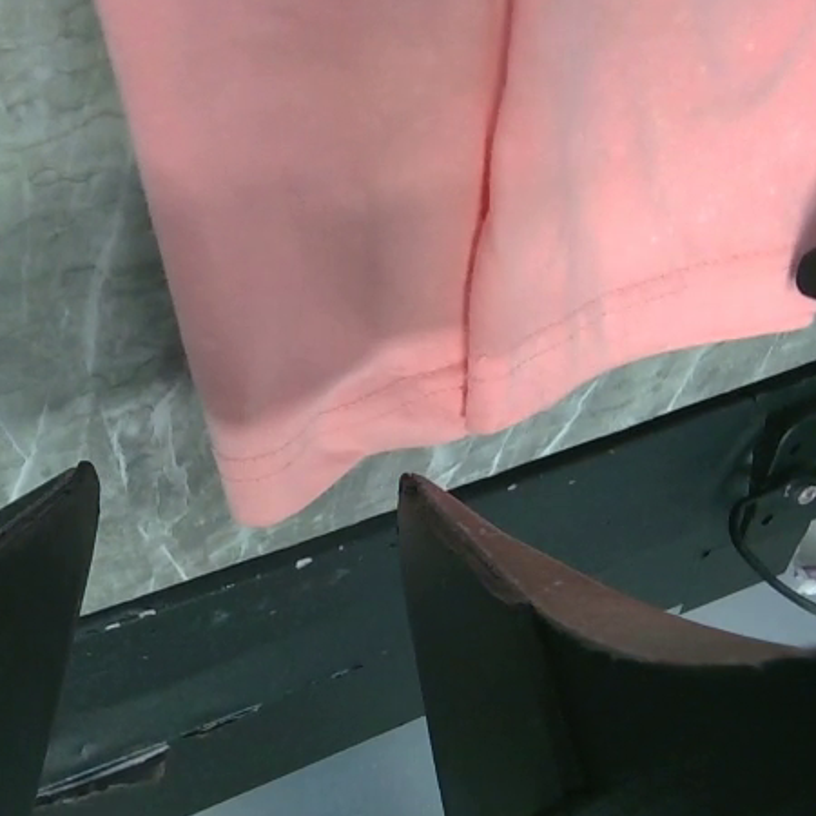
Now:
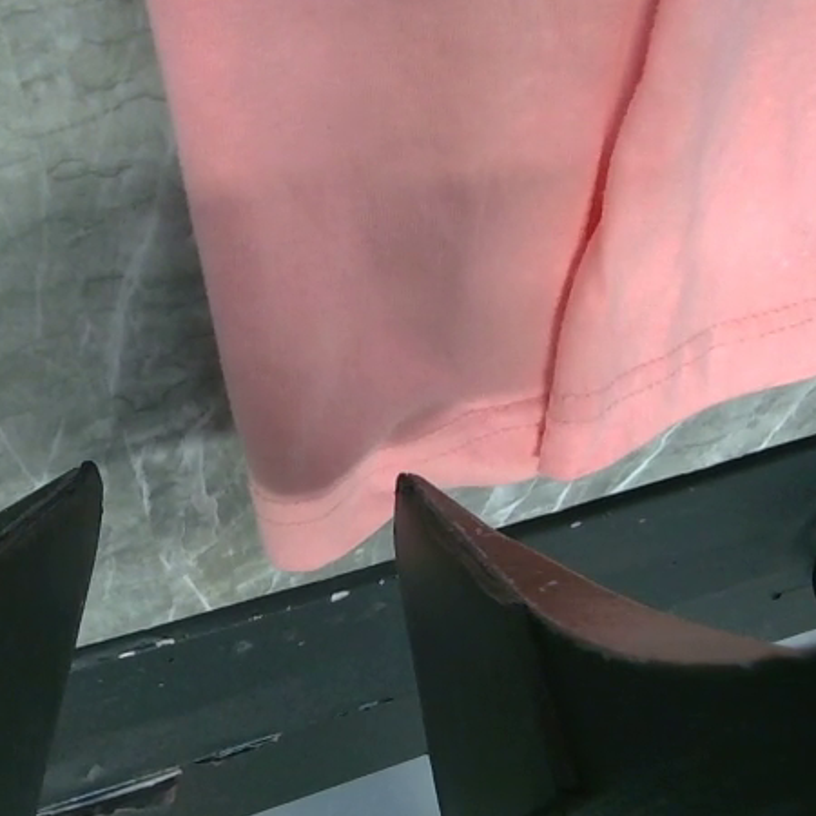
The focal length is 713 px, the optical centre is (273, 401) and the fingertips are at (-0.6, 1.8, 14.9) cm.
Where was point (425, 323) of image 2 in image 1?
[352, 298]
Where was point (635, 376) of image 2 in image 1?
[538, 338]
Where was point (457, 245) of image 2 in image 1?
[372, 229]
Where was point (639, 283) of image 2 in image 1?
[529, 256]
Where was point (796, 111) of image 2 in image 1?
[642, 109]
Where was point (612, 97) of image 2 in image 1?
[486, 101]
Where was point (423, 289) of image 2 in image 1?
[349, 269]
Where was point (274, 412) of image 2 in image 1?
[230, 378]
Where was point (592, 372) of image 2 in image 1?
[499, 335]
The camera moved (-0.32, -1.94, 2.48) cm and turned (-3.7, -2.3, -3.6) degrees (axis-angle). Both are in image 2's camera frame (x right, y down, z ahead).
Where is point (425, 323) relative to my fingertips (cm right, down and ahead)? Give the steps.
Match in image 1: (352, 298)
Lens distortion: small
With the camera's turn undone = (352, 298) rotated by (3.7, 2.3, 3.6) degrees = (390, 256)
Parallax in y = 256 - 323 = -67 px
Pixels from centre = 256 - 401 = -145 px
Depth = (focal length × move down - pixels from centre × move ahead) / parallax = (713 × (-1.94) - (-145) × 2.48) / (-67) = (-1383.22 - (-359.6)) / (-67) = -1023.62 / (-67) = 15.3 cm
Right of the camera = (x - centre x) × depth / focal length = (425 - 273) × 15.3 / 713 = 3.3 cm
Down from the camera = (y - centre y) × depth / focal length = (323 - 401) × 15.3 / 713 = -1.7 cm
Offset = (right, down, depth) - fingertips = (3.3, -1.7, 15.3) - (-0.6, 1.8, 14.9) = (3.9, -3.5, 0.4) cm
Is that point where the fingertips would close? no
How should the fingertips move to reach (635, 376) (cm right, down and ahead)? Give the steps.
Match in image 1: (538, 338)
Lens distortion: small
With the camera's turn undone = (538, 338) rotated by (3.7, 2.3, 3.6) degrees = (578, 308)
Parallax in y = 308 - 376 = -68 px
Pixels from centre = 308 - 401 = -93 px
Depth = (focal length × move down - pixels from centre × move ahead) / parallax = (713 × (-1.94) - (-93) × 2.48) / (-68) = (-1383.22 - (-230.64)) / (-68) = -1152.58 / (-68) = 16.9 cm
Right of the camera = (x - centre x) × depth / focal length = (635 - 273) × 16.9 / 713 = 8.6 cm
Down from the camera = (y - centre y) × depth / focal length = (376 - 401) × 16.9 / 713 = -0.6 cm
Offset = (right, down, depth) - fingertips = (8.6, -0.6, 16.9) - (-0.6, 1.8, 14.9) = (9.2, -2.4, 2.0) cm
Is that point where the fingertips would close? no
